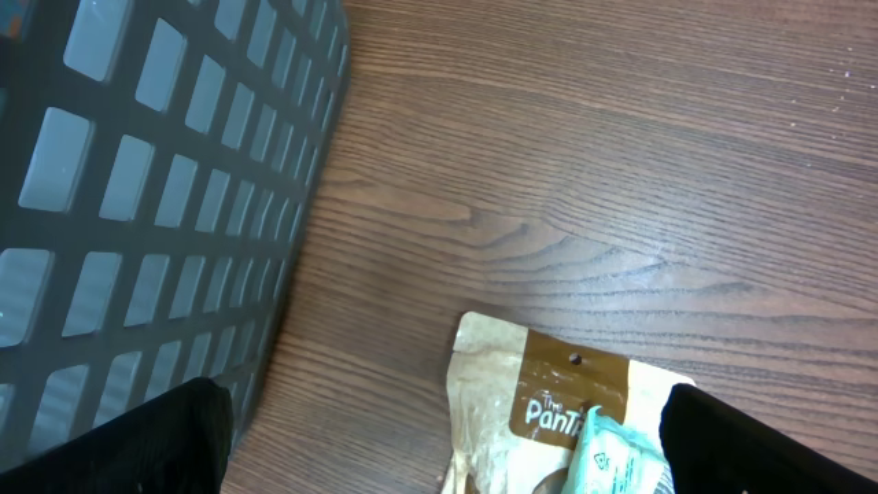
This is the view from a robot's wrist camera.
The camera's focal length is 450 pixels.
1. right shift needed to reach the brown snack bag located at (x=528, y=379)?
yes
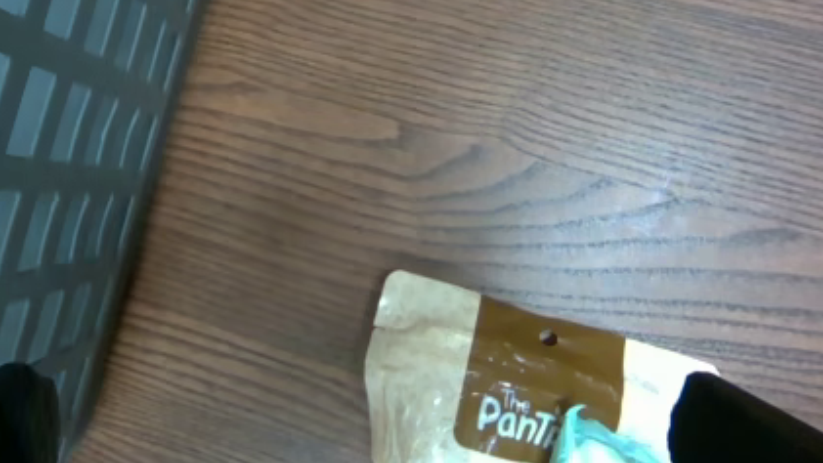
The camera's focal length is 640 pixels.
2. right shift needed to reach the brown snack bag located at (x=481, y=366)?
yes
